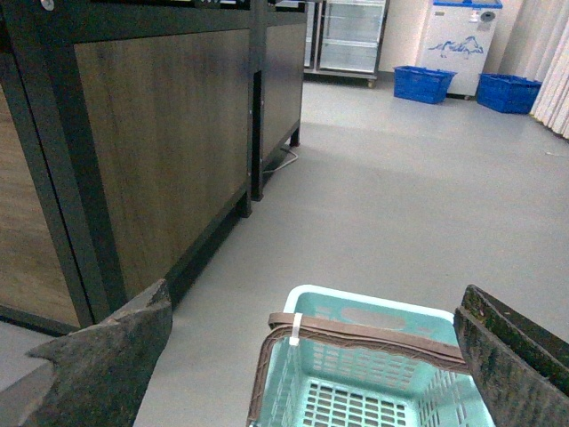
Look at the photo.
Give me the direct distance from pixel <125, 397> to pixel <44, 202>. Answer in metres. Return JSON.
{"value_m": 0.508}
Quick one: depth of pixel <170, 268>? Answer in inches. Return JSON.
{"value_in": 28.3}
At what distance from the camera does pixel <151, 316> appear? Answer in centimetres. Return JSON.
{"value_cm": 8.5}
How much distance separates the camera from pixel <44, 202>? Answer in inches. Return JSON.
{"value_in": 19.1}
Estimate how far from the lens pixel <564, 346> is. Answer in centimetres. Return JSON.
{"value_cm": 7.1}
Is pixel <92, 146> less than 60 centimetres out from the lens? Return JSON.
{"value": true}
